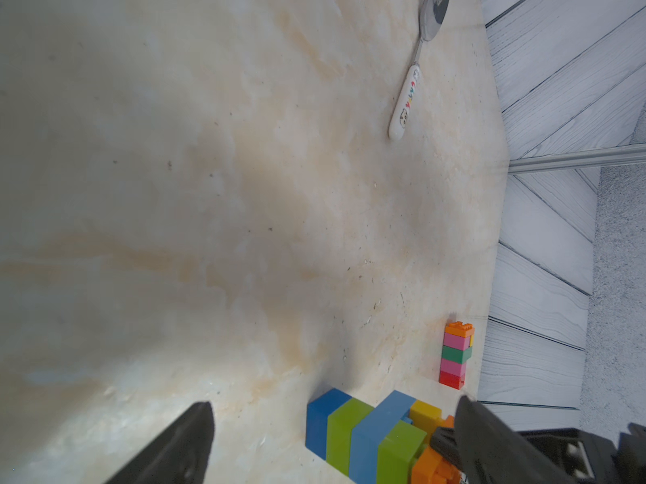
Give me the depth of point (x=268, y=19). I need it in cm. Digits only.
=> 15.0
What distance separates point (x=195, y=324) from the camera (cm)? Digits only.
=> 12.7
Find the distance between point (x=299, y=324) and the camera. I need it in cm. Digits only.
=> 17.9
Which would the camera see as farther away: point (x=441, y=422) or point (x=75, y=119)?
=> point (x=441, y=422)
